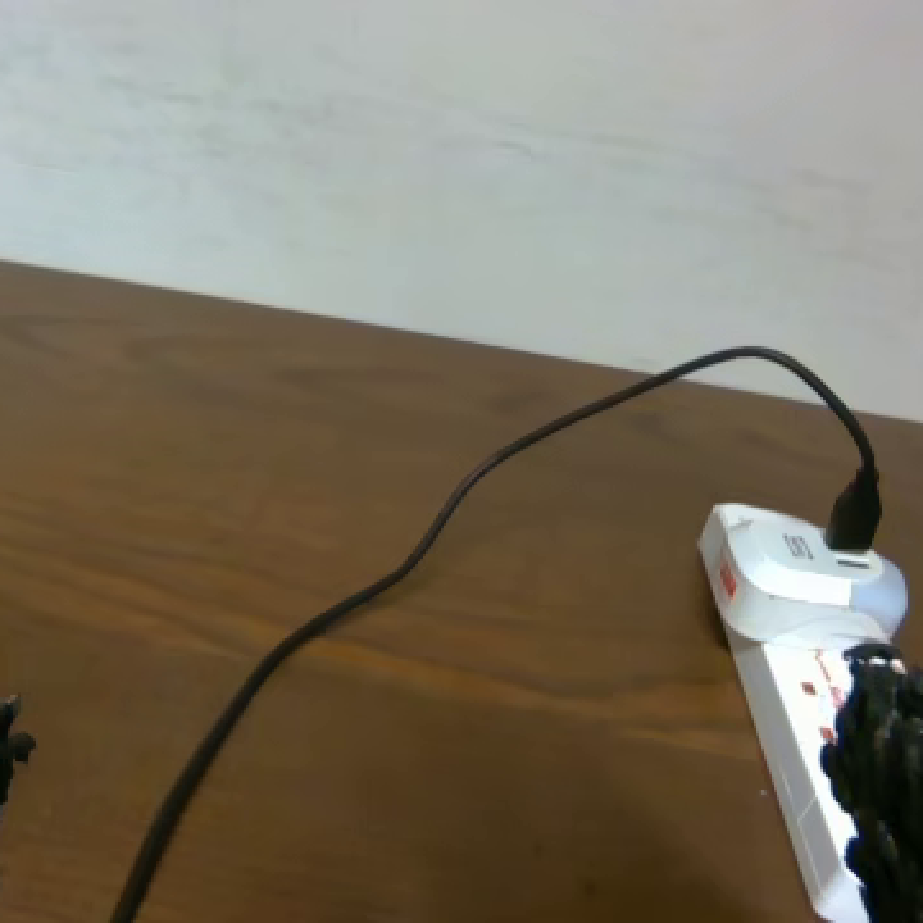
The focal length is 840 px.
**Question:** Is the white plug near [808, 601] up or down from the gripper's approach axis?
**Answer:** down

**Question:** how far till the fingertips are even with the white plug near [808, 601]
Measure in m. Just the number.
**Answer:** 0.194

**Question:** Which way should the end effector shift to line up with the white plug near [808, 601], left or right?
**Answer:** right

